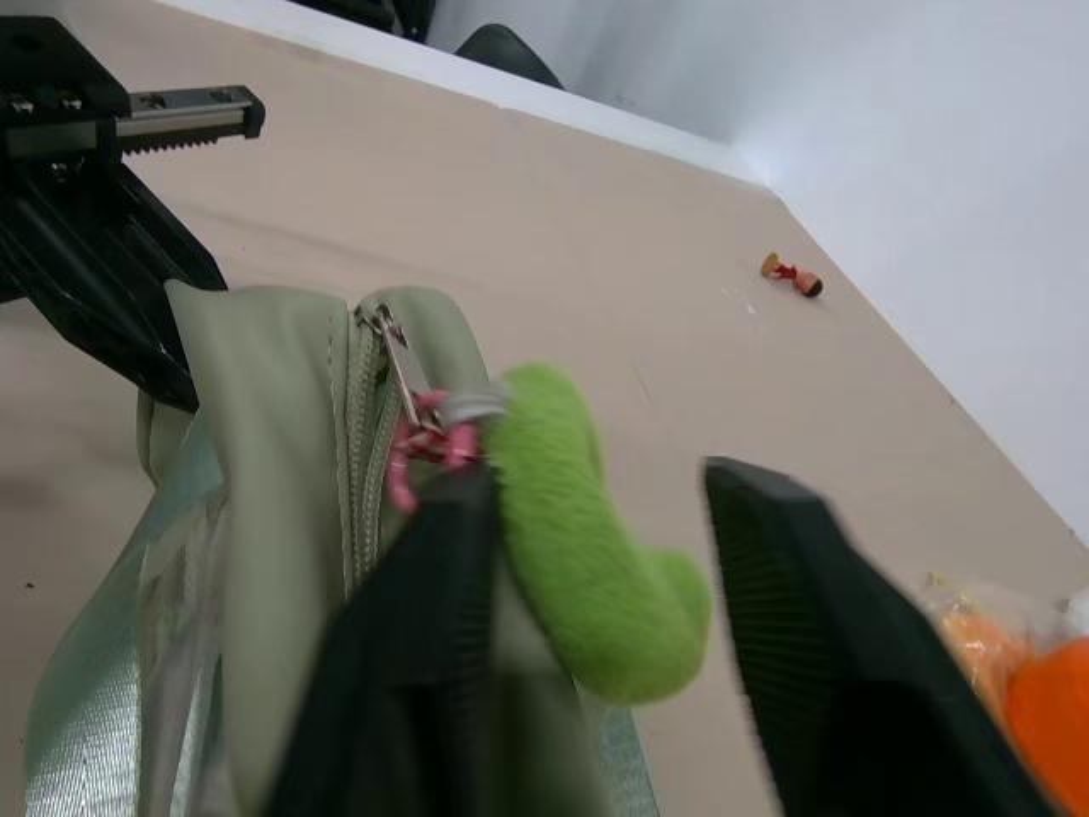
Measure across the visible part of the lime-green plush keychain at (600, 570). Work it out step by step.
Real span ≈ 4.6 cm
Endpoints: (497, 423), (683, 689)
Apparent span = √((683 - 497)² + (689 - 423)²) = 325 px
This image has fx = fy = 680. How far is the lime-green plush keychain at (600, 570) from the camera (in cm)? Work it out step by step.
Distance from the camera = focal length × real span / apparent span = 680 × 4.6 / 325 = 9.6 cm
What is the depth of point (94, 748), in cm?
12.9
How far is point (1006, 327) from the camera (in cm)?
60.4
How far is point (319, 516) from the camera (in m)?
0.099
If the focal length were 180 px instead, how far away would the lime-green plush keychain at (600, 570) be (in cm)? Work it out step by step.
Distance from the camera = focal length × real span / apparent span = 180 × 4.6 / 325 = 2.5 cm
